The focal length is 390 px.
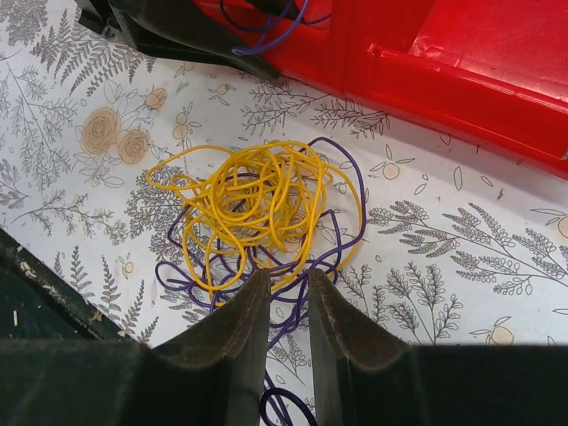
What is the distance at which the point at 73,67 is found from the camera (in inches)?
13.51

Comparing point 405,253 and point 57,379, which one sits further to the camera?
point 405,253

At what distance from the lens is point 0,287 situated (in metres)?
0.332

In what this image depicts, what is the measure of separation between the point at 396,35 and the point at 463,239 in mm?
108

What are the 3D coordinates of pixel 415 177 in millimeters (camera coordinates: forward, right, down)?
(210, 71, -19)

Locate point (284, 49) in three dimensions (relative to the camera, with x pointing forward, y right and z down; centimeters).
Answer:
(21.4, 0.0, -8.8)

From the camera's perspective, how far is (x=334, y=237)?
0.724ft

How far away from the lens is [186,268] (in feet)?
0.839

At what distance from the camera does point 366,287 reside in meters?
0.208

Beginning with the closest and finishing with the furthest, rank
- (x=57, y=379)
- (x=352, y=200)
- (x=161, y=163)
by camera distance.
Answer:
(x=57, y=379), (x=352, y=200), (x=161, y=163)

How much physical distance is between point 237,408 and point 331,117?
0.192m

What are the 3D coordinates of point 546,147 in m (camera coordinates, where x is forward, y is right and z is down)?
(0.162, 0.110, -0.027)

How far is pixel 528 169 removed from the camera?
0.189 m

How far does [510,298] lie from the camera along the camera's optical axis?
181 millimetres

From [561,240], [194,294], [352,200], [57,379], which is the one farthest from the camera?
[194,294]

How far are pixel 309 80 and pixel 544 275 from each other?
0.498 feet

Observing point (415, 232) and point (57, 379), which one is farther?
point (415, 232)

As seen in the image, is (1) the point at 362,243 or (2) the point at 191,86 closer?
(1) the point at 362,243

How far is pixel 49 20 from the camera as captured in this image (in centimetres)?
37.1

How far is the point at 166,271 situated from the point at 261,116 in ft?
0.393

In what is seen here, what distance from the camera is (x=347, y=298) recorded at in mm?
211

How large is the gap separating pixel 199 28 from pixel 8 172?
276 mm

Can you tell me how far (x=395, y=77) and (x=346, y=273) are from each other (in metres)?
0.102
